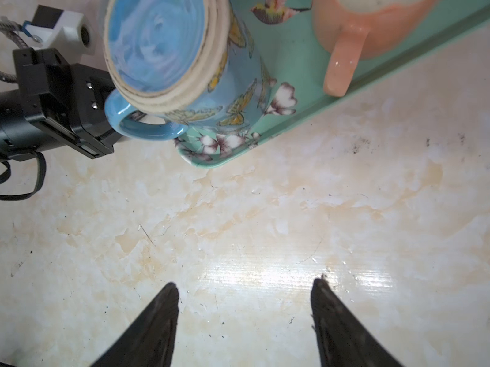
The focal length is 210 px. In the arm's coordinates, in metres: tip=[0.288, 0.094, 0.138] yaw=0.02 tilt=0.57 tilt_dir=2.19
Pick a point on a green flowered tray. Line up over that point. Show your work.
Green flowered tray: at (295, 59)
Where the gripper would land: (283, 224)
Error right in the picture ≈ 0.014 m
Error up in the picture ≈ 0.153 m
Picture right, in the arm's axes = (cos(yaw), sin(yaw)) = (cos(0.02), sin(0.02)) = (1.000, 0.020)
Picture up, in the arm's axes = (-sin(yaw), cos(yaw)) = (-0.020, 1.000)
Move = error right × picture right + error up × picture up = 0.014 × (1.000, 0.020) + 0.153 × (-0.020, 1.000) = (0.011, 0.153) m
Target = tip + move = (0.288, 0.094) + (0.011, 0.153) = (0.299, 0.247) m
Distance to move = √(0.011² + 0.153²) = 0.153 m
Lined up to begin with (within 0.02 m)? 0.153 ≥ 0.02, so no
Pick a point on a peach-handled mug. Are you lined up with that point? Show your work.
Peach-handled mug: at (360, 28)
Where the gripper would land: (283, 224)
Error right in the picture ≈ 0.061 m
Error up in the picture ≈ 0.139 m
Picture right, in the arm's axes = (cos(yaw), sin(yaw)) = (cos(0.02), sin(0.02)) = (1.000, 0.020)
Picture up, in the arm's axes = (-sin(yaw), cos(yaw)) = (-0.020, 1.000)
Move = error right × picture right + error up × picture up = 0.061 × (1.000, 0.020) + 0.139 × (-0.020, 1.000) = (0.058, 0.140) m
Target = tip + move = (0.288, 0.094) + (0.058, 0.140) = (0.346, 0.234) m
Distance to move = √(0.058² + 0.140²) = 0.152 m
Lined up (within 0.02 m)? 0.152 ≥ 0.02, so no
